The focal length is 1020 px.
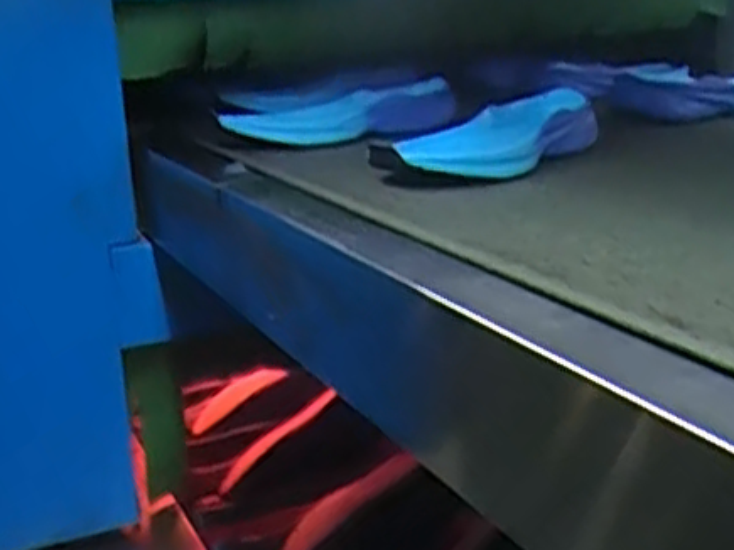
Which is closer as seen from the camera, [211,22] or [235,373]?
[211,22]

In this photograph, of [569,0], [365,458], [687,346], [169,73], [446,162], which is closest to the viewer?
[687,346]

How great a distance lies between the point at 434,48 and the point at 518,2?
13.3 cm

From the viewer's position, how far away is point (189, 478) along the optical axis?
118.1cm

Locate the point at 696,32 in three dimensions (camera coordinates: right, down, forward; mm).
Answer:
(417, -307, 1300)

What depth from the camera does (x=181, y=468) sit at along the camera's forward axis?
46.31 inches

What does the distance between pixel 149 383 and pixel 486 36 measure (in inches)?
22.60

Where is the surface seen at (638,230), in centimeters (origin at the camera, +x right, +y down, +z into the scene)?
(15.4, -2.5, 58.0)

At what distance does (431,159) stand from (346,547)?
1.597 feet

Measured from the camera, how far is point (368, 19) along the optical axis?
1.13m

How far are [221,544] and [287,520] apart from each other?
0.242 feet

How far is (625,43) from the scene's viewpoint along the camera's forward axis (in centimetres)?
127.8

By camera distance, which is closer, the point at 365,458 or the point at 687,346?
the point at 687,346

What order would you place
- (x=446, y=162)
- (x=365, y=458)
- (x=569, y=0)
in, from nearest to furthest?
(x=446, y=162) < (x=365, y=458) < (x=569, y=0)

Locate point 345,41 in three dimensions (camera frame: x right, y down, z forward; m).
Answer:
(-0.024, -0.255, 1.115)

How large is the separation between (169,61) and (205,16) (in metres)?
0.07

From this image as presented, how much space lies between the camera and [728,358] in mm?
395

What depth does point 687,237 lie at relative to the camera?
56.8 centimetres

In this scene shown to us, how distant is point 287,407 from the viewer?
1302 millimetres

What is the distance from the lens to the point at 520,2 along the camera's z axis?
125.2 centimetres

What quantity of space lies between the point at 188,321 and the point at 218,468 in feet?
0.90

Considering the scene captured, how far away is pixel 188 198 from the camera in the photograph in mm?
837

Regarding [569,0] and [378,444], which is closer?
[378,444]
